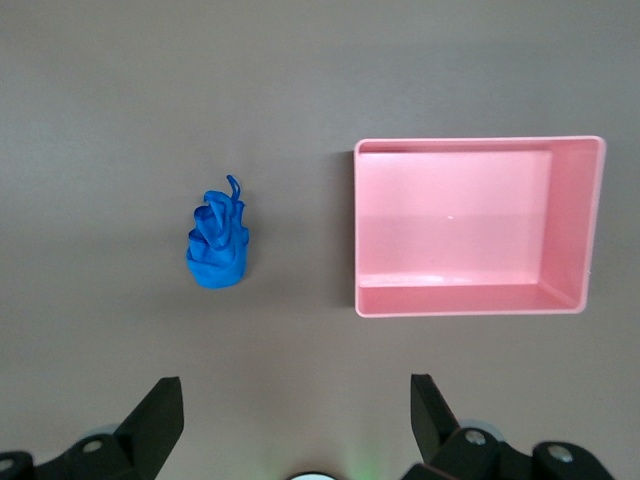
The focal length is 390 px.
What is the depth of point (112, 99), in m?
0.572
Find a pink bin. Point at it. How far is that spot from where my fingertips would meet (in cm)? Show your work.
Where the fingertips would meet: pixel (296, 382), depth ≈ 16.4 cm
Pink bin: pixel (474, 225), depth ≈ 60.8 cm
Forward = object depth - fingertip depth = 60.8 - 16.4 = 44.4 cm
Right of the fingertips ≈ 25.0 cm
Down from the fingertips ≈ -8.5 cm
Straight-line distance = √(forward² + right² + down²) = √(44.4² + 25.0² + (-8.5)²) = 51.7 cm
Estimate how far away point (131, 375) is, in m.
0.666
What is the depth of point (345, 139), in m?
0.583
